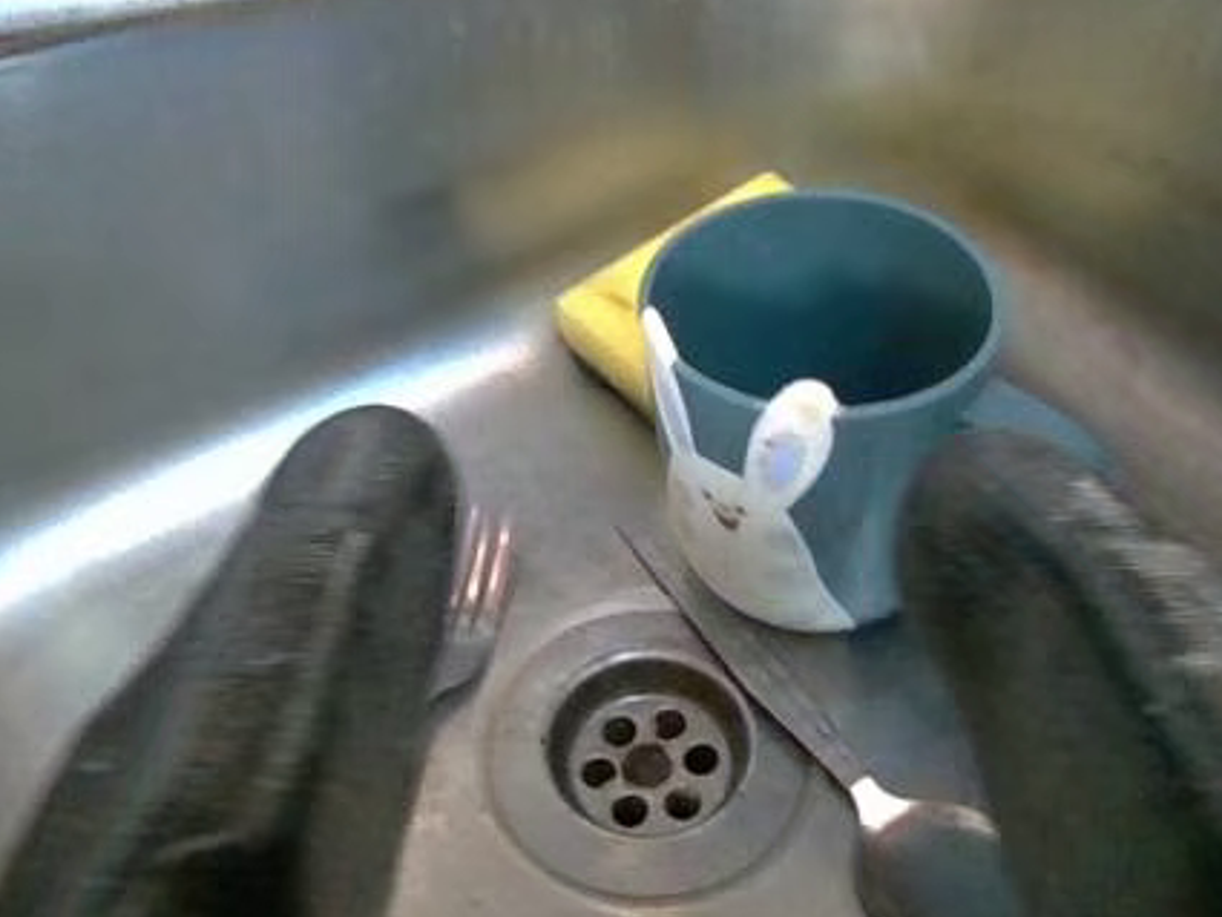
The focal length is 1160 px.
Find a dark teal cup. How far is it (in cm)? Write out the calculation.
Location: (820, 323)
Endpoints: (807, 190), (860, 621)
Apparent size = sqrt((860 - 807)^2 + (621 - 190)^2) = 434 px
Actual size ≈ 10.7 cm
Distance from the camera = focal length * actual size / apparent size = 1160 * 10.7 / 434 = 28.6 cm
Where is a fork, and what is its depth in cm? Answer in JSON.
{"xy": [481, 576], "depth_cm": 33.1}
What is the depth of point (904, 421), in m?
0.236
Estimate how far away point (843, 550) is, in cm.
26.3
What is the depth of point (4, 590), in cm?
31.3
